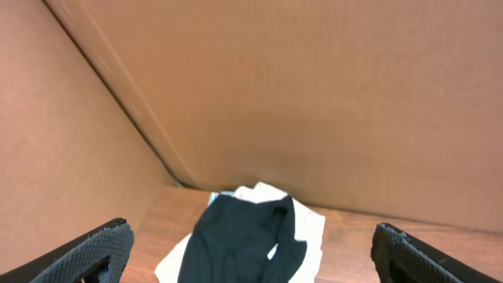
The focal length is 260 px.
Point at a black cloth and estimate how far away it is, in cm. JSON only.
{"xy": [240, 229], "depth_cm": 49.8}
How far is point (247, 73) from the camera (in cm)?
36.5
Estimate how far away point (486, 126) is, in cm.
34.4
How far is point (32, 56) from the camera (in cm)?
38.3
